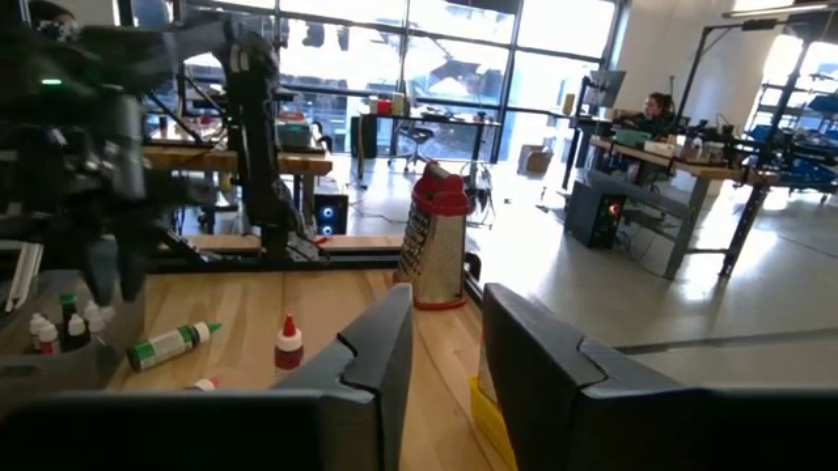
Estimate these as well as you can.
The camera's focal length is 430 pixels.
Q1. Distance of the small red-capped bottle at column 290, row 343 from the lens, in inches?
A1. 19.2

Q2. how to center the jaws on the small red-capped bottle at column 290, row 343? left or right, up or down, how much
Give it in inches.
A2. left 6.1, then down 9.3

